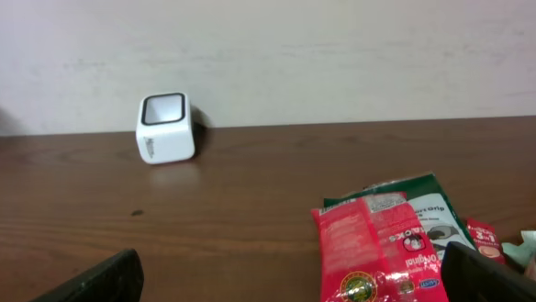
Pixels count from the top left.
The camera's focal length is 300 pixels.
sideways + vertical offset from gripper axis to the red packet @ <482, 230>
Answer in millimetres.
right by 210 mm / down by 127 mm

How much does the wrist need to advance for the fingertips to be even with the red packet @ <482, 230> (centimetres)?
19.0 cm

